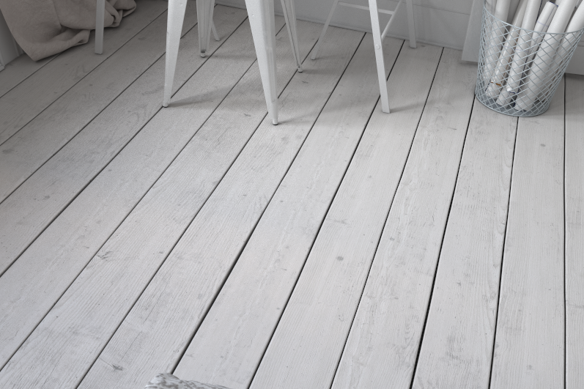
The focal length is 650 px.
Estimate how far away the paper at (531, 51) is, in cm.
238.4
